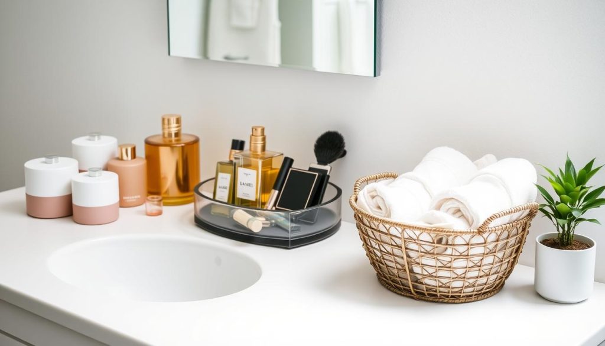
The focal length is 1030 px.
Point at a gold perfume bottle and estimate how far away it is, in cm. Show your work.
Location: (173, 162)
Opposite edges: (171, 114), (174, 204)
Size in the image = √((174 − 171)² + (204 − 114)²) = 90 px
Physical size ≈ 16.8 cm
Depth = focal length × physical size ÷ size in the image = 1030 × 16.8 ÷ 90 = 192.3 cm
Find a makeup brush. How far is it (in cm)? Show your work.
Location: (325, 157)
Opposite edges: (314, 204), (334, 131)
Size in the image = √((334 − 314)² + (204 − 131)²) = 76 px
Physical size ≈ 13.0 cm
Depth = focal length × physical size ÷ size in the image = 1030 × 13.0 ÷ 76 = 176.2 cm
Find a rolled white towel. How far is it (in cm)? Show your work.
Location: (418, 186)
Opposite edges: (367, 211), (469, 159)
Size in the image = √((469 − 367)² + (211 − 159)²) = 114 px
Physical size ≈ 17.2 cm
Depth = focal length × physical size ÷ size in the image = 1030 × 17.2 ÷ 114 = 155.4 cm
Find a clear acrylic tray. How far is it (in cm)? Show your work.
Location: (273, 219)
Opposite edges: (195, 214), (339, 224)
Size in the image = √((339 − 195)² + (224 − 214)²) = 144 px
Physical size ≈ 24.3 cm
Depth = focal length × physical size ÷ size in the image = 1030 × 24.3 ÷ 144 = 173.8 cm
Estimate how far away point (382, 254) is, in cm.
149.1
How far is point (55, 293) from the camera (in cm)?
152.8
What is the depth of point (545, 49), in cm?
155.4
